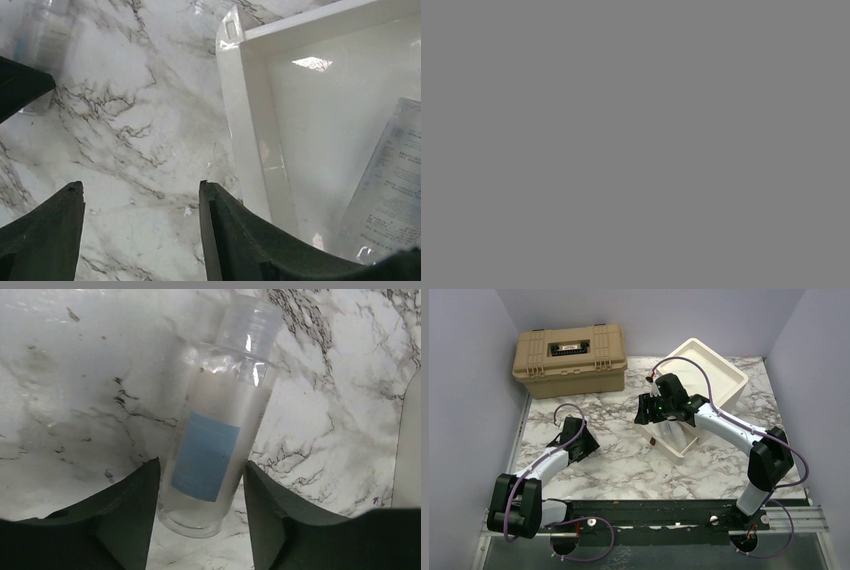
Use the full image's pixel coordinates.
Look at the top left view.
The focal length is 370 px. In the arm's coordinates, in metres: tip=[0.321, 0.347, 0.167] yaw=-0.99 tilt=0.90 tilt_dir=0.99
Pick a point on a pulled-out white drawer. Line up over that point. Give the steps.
Pulled-out white drawer: at (244, 112)
Where the gripper would land: (240, 154)
Offset right in the image: about 0.022 m
Offset up in the image: about 0.031 m
Image right, in the arm's axes = (cos(yaw), sin(yaw)) = (cos(-0.99), sin(-0.99)) = (0.549, -0.836)
Image up, in the arm's axes = (-sin(yaw), cos(yaw)) = (0.836, 0.549)
Move = offset right * image right + offset up * image up = 0.022 * (0.549, -0.836) + 0.031 * (0.836, 0.549) = (0.038, -0.001) m
New position = tip + move = (0.321, 0.347) + (0.038, -0.001) = (0.359, 0.346) m
Length of the move = sqrt(0.038^2 + (-0.001)^2) = 0.038 m
Lined up already (within 0.02 m)? 0.038 >= 0.02, so no
